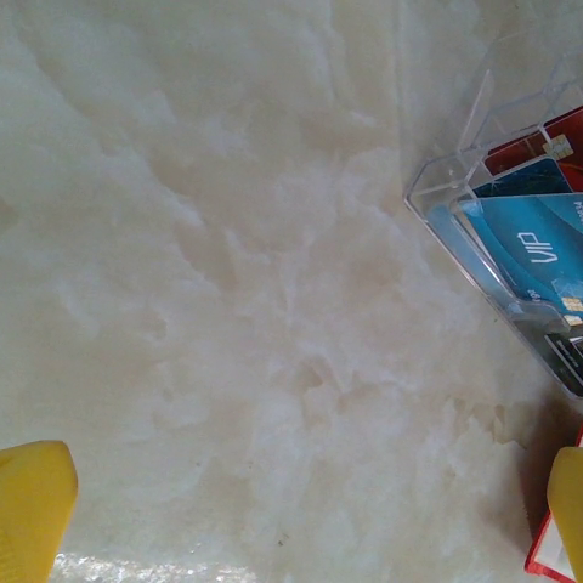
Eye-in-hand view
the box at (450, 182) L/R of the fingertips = right
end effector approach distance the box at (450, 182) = 13.1 centimeters
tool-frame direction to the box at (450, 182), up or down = up
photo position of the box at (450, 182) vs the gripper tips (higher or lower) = higher
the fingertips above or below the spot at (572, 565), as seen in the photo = above
